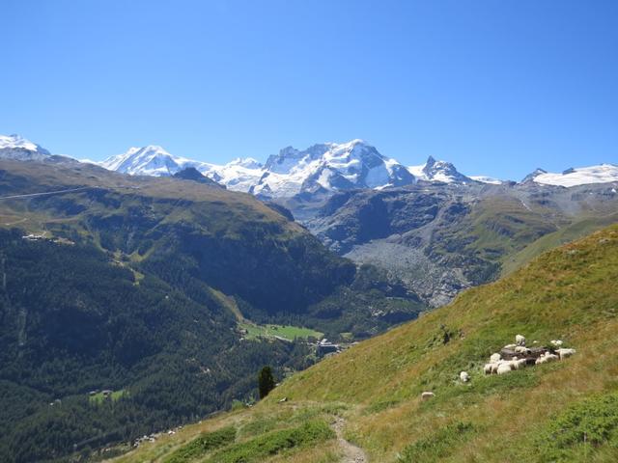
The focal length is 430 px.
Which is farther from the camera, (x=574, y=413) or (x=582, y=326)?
(x=582, y=326)

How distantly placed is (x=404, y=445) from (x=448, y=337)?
82.7ft

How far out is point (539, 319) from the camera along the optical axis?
3700 cm

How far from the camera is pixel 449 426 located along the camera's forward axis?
1934 cm

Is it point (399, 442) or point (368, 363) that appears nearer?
point (399, 442)

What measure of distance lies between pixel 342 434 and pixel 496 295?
26674 mm

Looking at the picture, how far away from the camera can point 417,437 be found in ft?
66.6

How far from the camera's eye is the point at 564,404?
1730cm

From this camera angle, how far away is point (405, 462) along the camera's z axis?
17469 mm

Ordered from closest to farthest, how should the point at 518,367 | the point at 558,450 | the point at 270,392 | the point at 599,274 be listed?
1. the point at 558,450
2. the point at 518,367
3. the point at 599,274
4. the point at 270,392

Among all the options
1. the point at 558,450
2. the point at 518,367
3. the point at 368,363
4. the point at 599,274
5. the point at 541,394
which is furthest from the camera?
the point at 368,363

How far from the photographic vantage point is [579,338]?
31.5m

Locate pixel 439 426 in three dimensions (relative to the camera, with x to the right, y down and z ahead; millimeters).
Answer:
(6144, 9182, 20250)

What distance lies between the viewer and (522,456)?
13594 mm

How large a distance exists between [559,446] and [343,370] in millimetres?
44297

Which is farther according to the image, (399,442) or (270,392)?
(270,392)

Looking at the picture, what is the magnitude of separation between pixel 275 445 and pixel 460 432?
12.9 metres

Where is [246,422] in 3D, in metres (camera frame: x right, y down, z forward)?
(-5.72, 17.52, 39.62)

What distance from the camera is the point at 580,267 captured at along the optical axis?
42969 millimetres

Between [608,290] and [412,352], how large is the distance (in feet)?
64.2

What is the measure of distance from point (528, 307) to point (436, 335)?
34.4 ft

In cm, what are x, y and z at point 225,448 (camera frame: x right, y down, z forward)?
(-609, 1581, 3145)

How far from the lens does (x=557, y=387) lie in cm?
2003
